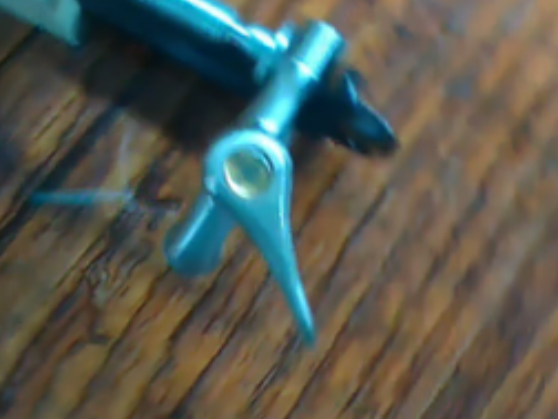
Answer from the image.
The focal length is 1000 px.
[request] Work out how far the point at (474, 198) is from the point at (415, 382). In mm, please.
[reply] about 92mm
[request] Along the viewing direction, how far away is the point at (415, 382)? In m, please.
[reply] about 0.480m
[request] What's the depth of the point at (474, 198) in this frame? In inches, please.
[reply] about 18.9in
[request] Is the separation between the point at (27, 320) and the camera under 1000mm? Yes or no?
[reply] yes
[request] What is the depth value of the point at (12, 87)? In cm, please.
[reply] about 46.0cm
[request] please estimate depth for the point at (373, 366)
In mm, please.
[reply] about 478mm
